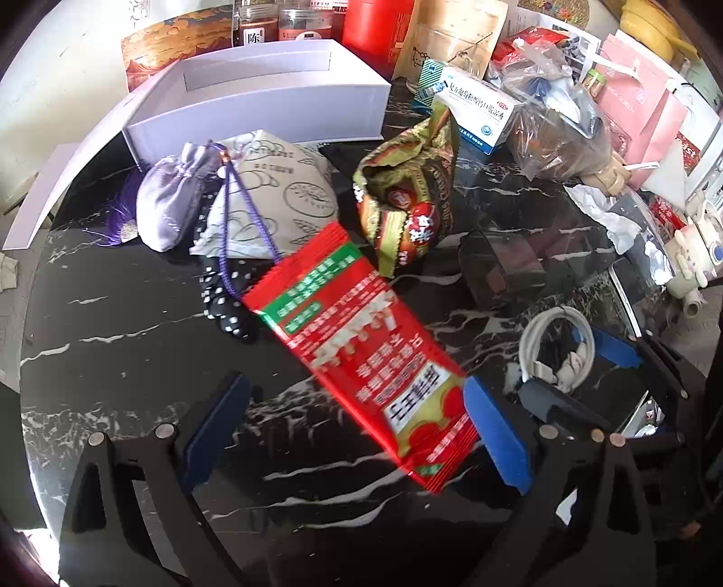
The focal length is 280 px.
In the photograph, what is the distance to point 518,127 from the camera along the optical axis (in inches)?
9.47

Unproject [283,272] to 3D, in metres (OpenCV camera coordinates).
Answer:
(-0.034, -0.008, 0.122)

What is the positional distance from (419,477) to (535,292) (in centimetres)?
12.4

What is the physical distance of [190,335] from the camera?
132 millimetres

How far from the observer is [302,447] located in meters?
0.116

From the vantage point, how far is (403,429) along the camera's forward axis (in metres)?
0.115

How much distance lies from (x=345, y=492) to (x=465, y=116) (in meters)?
0.351

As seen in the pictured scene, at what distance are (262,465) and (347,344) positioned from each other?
74mm

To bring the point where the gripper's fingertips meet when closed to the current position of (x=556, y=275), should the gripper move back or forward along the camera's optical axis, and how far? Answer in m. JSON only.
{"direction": "forward", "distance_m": 0.063}

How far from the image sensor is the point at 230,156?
5.13 inches

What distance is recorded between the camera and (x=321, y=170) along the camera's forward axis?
152 mm

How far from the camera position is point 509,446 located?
2.65 inches

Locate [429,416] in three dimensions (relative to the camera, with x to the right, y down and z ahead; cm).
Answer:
(3.4, 6.0, 11.9)

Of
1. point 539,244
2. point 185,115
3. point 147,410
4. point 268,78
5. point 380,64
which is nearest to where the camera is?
point 147,410

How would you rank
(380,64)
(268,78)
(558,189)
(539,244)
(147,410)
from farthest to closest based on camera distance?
(380,64)
(268,78)
(558,189)
(539,244)
(147,410)

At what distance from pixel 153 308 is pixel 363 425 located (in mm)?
137

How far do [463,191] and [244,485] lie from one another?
0.857 feet

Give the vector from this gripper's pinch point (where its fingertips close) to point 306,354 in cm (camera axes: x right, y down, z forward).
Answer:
(-2.1, -0.8, -1.7)

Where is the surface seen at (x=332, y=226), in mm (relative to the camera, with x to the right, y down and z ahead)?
(-12, -32, 135)

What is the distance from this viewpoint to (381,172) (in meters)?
0.105

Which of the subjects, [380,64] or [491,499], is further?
[380,64]

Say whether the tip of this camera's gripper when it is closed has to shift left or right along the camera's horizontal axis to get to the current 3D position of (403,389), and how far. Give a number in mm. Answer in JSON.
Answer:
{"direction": "right", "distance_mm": 21}

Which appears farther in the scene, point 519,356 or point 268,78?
point 268,78

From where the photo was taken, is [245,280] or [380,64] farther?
[380,64]

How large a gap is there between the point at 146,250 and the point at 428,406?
0.201 metres

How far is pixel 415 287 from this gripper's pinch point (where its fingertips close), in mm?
62

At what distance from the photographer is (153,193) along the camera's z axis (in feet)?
0.414
